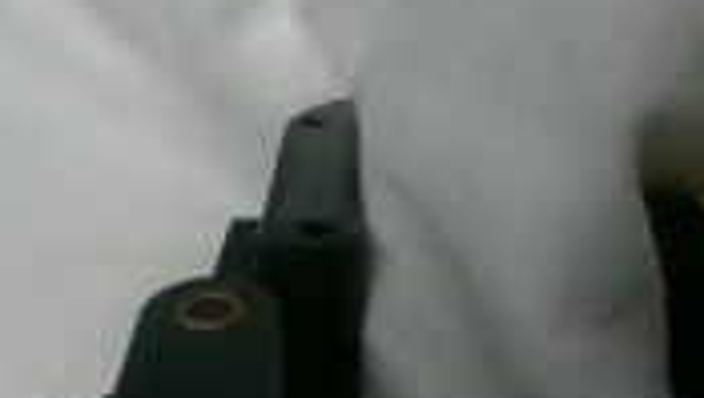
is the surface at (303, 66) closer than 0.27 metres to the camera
Yes

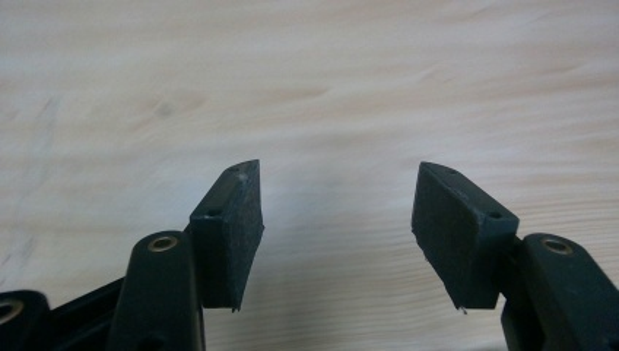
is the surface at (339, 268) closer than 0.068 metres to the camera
No

